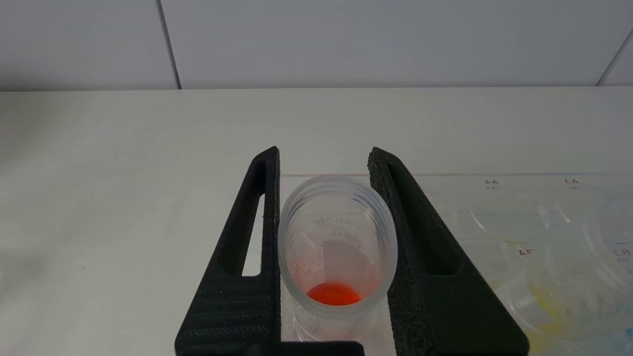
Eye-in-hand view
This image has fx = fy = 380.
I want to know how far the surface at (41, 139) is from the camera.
29.8 centimeters

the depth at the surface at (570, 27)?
31.8 centimeters

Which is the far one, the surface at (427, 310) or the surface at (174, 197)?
the surface at (174, 197)

